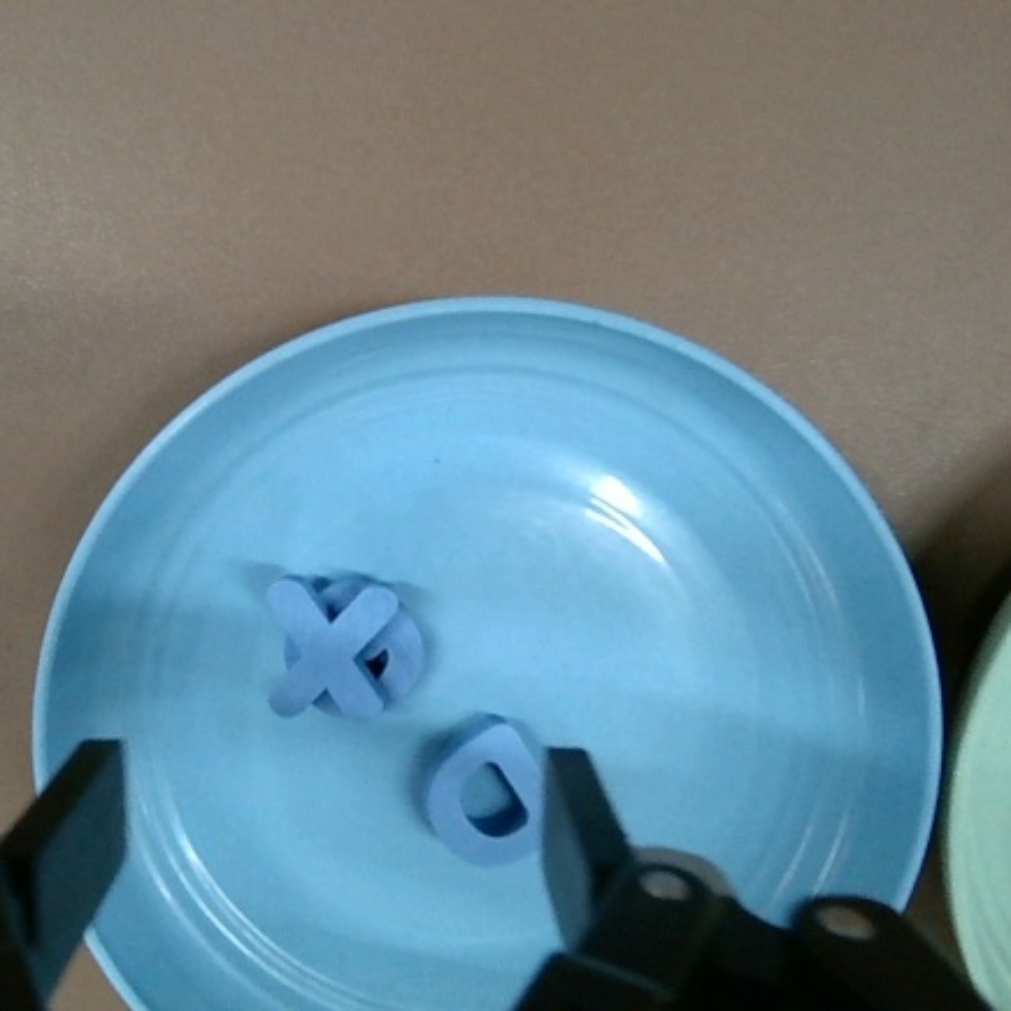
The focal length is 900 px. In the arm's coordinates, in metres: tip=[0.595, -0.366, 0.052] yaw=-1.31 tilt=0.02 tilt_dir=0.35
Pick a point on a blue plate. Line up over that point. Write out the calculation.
Blue plate: pixel (756, 500)
Where the gripper would land: (346, 721)
Error right in the image ≈ 0.094 m
Error up in the image ≈ 0.049 m
Image right, in the arm's axes = (cos(yaw), sin(yaw)) = (cos(-1.31), sin(-1.31)) = (0.258, -0.966)
Image up, in the arm's axes = (-sin(yaw), cos(yaw)) = (0.966, 0.258)
Move = error right × image right + error up × image up = 0.094 × (0.258, -0.966) + 0.049 × (0.966, 0.258) = (0.072, -0.078) m
New position = tip + move = (0.595, -0.366) + (0.072, -0.078) = (0.667, -0.444) m
Distance to move = √(0.072² + (-0.078)²) = 0.106 m
Lined up before the move (within 0.02 m)? 0.106 ≥ 0.02, so no
